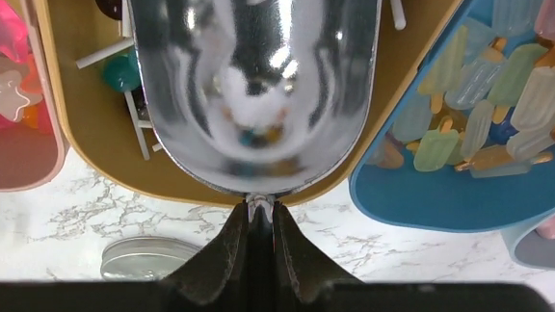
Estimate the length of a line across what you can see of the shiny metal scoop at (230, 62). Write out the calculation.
Real span: about 6.1 cm
Endpoints: (139, 62), (374, 62)
Apparent span = 374 - 139 = 235 px
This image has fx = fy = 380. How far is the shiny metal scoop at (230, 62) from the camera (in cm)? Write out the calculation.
Distance = focal length * real span / apparent span = 380 * 6.1 / 235 = 9.9 cm
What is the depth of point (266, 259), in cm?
10.3
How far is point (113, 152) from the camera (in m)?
0.146
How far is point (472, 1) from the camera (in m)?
0.092
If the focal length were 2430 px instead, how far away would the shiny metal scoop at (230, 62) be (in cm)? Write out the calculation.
Distance = focal length * real span / apparent span = 2430 * 6.1 / 235 = 63.1 cm
